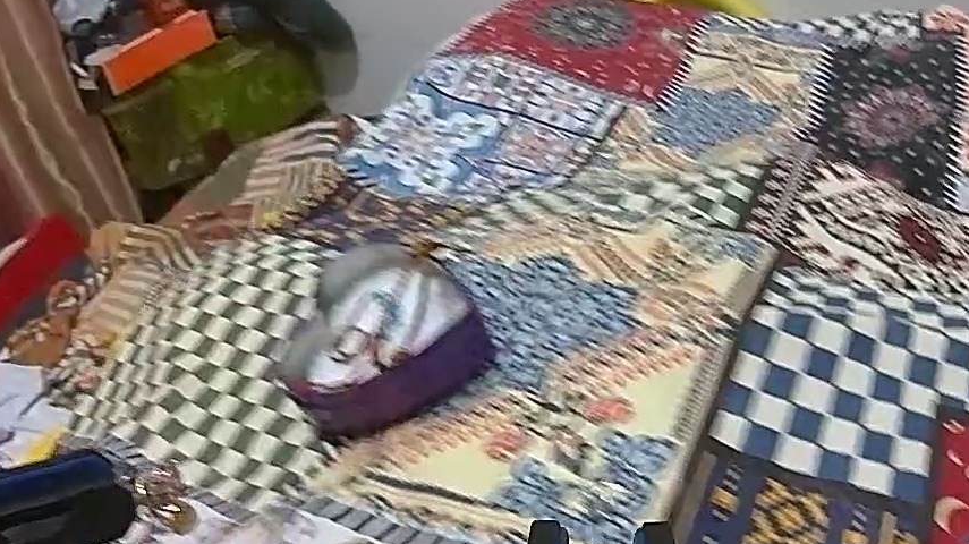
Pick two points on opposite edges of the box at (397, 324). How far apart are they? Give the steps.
Physical span ≈ 9.9 cm
Edge pixels: (287, 392), (462, 285)
Span in pixels = √((462 - 287)² + (392 - 285)²) = 205 px
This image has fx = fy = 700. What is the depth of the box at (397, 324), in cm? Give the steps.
Distance = focal length × physical span / span in pixels = 700 × 9.9 / 205 = 33.8 cm
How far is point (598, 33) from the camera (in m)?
0.69
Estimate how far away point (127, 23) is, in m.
1.26
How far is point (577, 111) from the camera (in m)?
0.62
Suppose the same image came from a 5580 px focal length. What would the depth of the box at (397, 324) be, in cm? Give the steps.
Distance = focal length × physical span / span in pixels = 5580 × 9.9 / 205 = 269.5 cm
